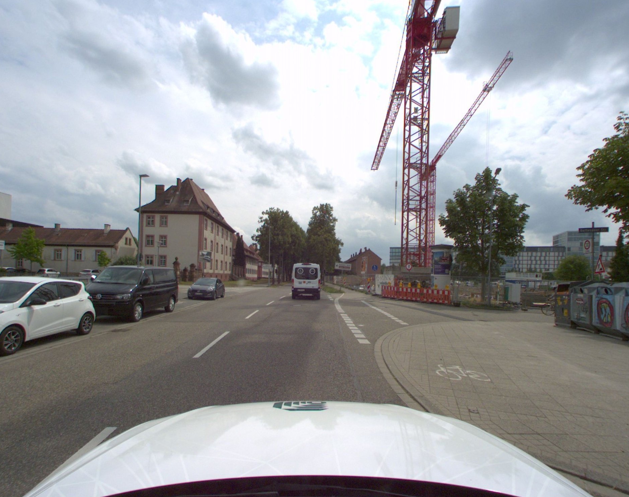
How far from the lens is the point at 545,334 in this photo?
399 inches

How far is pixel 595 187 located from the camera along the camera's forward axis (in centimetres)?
1369

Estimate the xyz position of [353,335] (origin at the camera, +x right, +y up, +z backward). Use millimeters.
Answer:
(976, -2239, -8390)

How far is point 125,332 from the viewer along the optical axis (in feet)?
27.4

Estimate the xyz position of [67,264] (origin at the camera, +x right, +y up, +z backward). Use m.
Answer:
(-41.78, -2.66, -52.47)

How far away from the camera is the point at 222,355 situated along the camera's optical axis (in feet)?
20.1

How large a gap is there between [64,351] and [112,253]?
5463cm

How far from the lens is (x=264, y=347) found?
684 cm

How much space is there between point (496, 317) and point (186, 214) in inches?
1930

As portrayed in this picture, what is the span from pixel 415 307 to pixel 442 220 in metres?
8.13

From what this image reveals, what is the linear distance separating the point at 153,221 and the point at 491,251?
1953 inches

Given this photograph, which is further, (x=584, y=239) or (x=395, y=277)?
(x=395, y=277)

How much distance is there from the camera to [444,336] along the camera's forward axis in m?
8.79

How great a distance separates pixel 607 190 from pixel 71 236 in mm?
67991

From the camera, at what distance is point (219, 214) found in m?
70.5

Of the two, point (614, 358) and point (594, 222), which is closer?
point (614, 358)

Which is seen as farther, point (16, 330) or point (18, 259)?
point (18, 259)

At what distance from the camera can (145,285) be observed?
451 inches

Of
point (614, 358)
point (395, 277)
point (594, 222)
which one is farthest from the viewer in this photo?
point (395, 277)

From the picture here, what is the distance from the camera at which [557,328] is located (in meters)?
11.9

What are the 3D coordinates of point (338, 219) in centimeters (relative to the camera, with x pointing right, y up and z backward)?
(462, 578, -6930)

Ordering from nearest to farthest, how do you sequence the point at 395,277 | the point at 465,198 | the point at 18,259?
the point at 465,198 < the point at 395,277 < the point at 18,259

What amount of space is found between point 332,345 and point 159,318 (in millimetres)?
7689
